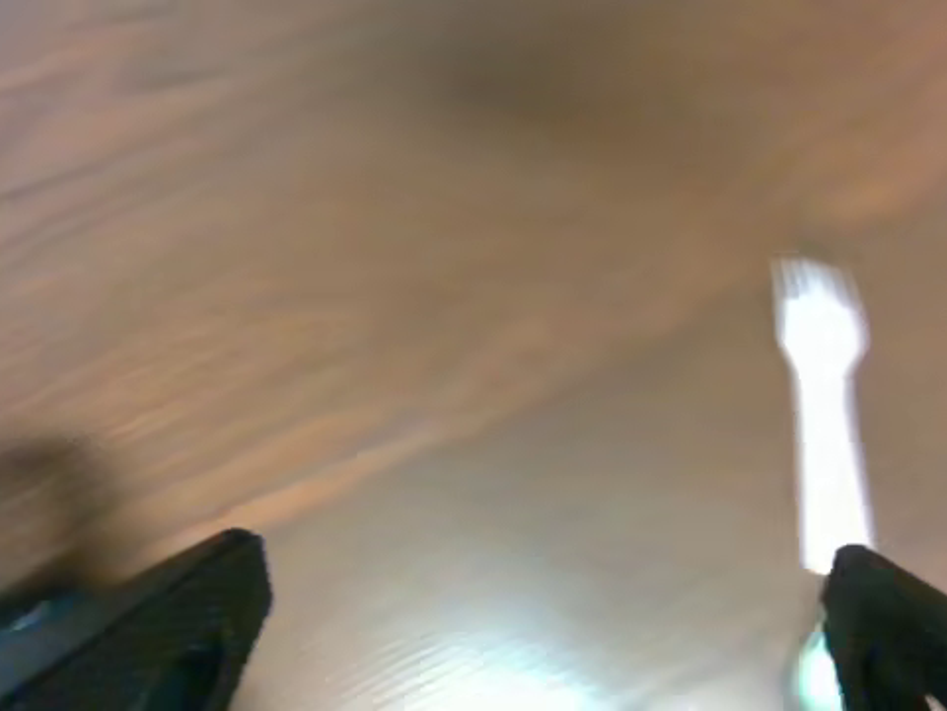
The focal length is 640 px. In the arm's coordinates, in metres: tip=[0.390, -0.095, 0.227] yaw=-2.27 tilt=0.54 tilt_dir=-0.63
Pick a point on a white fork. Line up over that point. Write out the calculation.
White fork: pixel (819, 318)
Where the gripper would land: (562, 471)
Gap right in the image ≈ 0.132 m
Gap up in the image ≈ 0.079 m
Image right, in the arm's axes = (cos(yaw), sin(yaw)) = (cos(-2.27), sin(-2.27)) = (-0.644, -0.765)
Image up, in the arm's axes = (-sin(yaw), cos(yaw)) = (0.765, -0.644)
Move = gap right × image right + gap up × image up = 0.132 × (-0.644, -0.765) + 0.079 × (0.765, -0.644) = (-0.025, -0.152) m
Goal = tip + move = (0.390, -0.095) + (-0.025, -0.152) = (0.365, -0.247) m
Distance to move = √((-0.025)² + (-0.152)²) = 0.154 m
Already lined up (within 0.02 m)? 0.154 ≥ 0.02, so no
